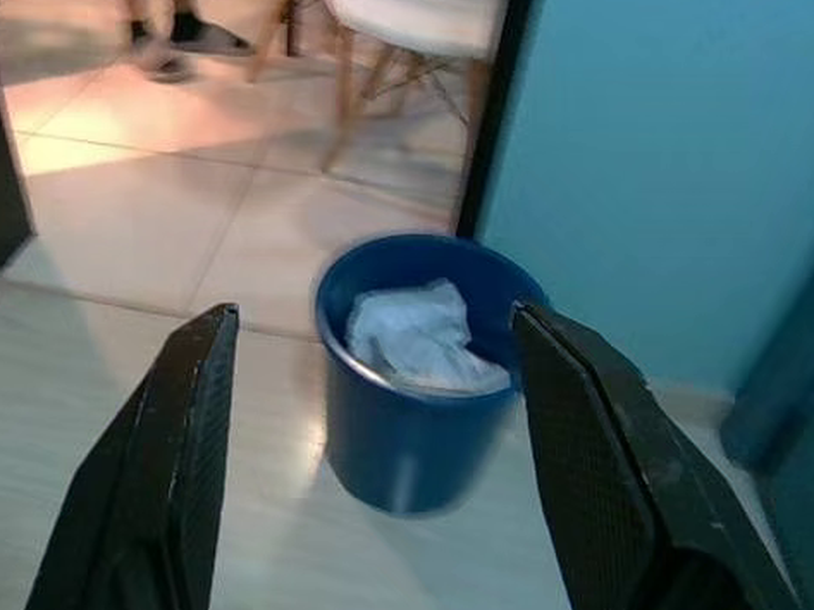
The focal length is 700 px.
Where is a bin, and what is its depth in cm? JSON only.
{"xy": [405, 452], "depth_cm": 79.3}
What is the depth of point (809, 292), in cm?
84.6
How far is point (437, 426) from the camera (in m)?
0.751
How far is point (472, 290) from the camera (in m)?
0.920
